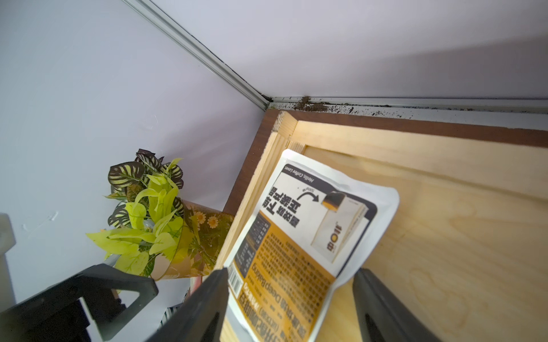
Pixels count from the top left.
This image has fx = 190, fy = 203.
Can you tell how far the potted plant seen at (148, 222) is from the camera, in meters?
0.358
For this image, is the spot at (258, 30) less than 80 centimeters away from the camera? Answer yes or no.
Yes
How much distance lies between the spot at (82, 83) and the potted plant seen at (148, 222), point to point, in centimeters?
32.6
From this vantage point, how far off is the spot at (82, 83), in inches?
16.3
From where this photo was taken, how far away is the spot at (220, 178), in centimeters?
64.4
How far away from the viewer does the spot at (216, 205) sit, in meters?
0.658
